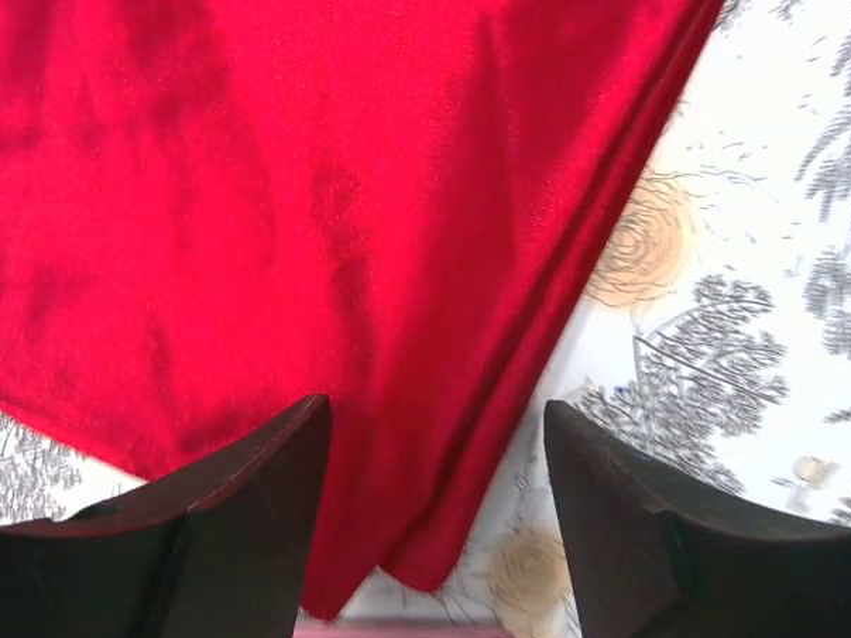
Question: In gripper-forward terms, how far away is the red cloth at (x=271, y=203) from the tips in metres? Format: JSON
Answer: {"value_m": 0.046}

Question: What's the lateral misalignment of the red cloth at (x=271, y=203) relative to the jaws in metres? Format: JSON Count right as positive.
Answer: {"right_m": -0.046}

